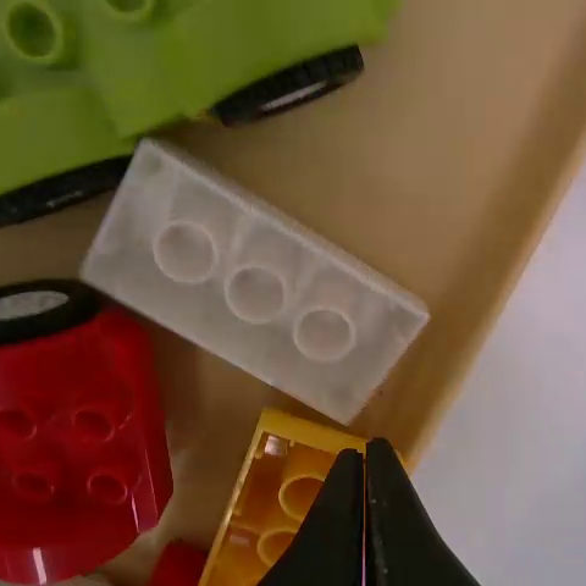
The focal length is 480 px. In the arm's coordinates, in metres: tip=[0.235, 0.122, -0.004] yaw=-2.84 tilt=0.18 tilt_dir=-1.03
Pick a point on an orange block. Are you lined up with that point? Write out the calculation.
Orange block: pixel (265, 495)
Going straight down, the gripper lands at: (366, 404)
Error right in the picture ≈ -0.025 m
Error up in the picture ≈ -0.019 m
Picture right, in the arm's axes = (cos(yaw), sin(yaw)) = (cos(-2.84), sin(-2.84)) = (-0.955, -0.297)
Picture up, in the arm's axes = (-sin(yaw), cos(yaw)) = (0.297, -0.955)
Move = error right × picture right + error up × picture up = -0.025 × (-0.955, -0.297) + (-0.019) × (0.297, -0.955) = (0.018, 0.026) m
Goal = tip + move = (0.235, 0.122) + (0.018, 0.026) = (0.253, 0.148) m
Length of the move = √(0.018² + 0.026²) = 0.032 m
Lined up (within 0.02 m)? 0.032 ≥ 0.02, so no
